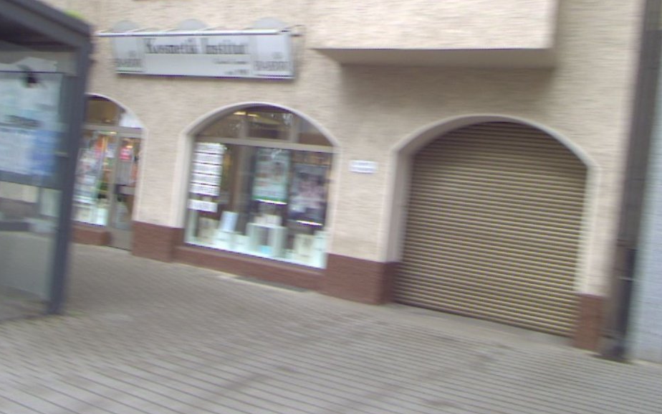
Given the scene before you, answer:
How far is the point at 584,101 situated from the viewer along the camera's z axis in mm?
8203

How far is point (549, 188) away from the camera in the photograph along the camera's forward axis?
8.93m

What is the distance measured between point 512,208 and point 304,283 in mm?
3011

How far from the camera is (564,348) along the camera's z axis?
8075 millimetres

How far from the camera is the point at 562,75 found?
27.4 feet

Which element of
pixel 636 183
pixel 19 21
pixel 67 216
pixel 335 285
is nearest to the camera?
pixel 19 21

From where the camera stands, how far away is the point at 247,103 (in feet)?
34.3

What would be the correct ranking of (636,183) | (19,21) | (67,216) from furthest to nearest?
(636,183), (67,216), (19,21)

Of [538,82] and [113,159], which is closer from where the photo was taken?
[538,82]

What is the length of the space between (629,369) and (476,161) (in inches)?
126

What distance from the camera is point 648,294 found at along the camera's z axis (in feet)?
25.6

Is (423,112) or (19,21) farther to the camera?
(423,112)

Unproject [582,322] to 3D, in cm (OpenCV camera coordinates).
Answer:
(283, 125, 812)

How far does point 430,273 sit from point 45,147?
17.1ft

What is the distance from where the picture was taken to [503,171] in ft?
30.2

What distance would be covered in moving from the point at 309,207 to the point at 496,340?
3.84 m

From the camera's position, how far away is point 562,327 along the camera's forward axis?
8.78 meters

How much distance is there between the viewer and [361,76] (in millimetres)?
9564

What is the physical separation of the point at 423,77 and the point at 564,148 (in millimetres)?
1939

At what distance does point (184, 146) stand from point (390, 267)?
386 centimetres

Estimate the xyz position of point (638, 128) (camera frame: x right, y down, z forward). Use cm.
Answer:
(337, -84, 794)

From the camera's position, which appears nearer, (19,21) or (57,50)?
(19,21)

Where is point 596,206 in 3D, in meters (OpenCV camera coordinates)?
(2.99, 0.00, 8.13)
